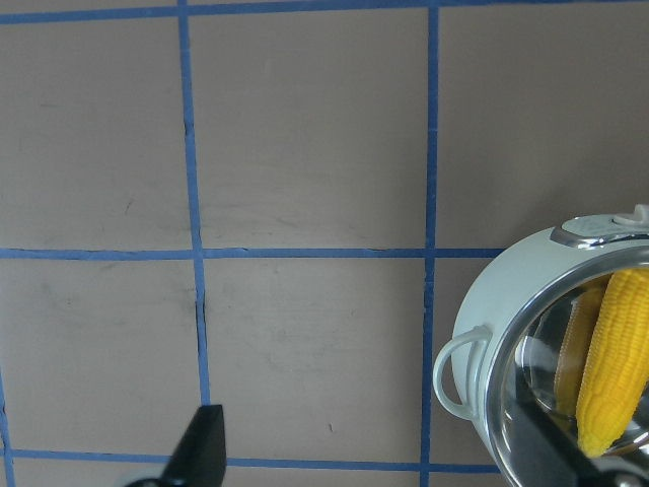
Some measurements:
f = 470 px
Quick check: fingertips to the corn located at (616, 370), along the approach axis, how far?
220 mm
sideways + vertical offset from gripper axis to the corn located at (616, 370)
right: 227 mm, down: 70 mm
